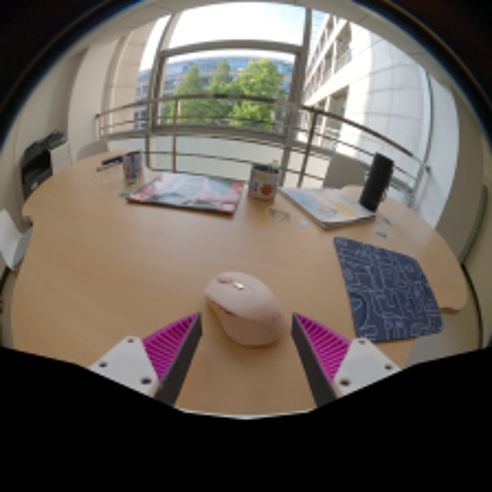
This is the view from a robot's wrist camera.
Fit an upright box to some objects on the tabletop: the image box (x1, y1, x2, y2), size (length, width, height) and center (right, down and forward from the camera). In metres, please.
beige computer mouse: [204, 272, 290, 345], [0.100, 0.064, 0.039], [-0.001, 0.073, 0.214] m

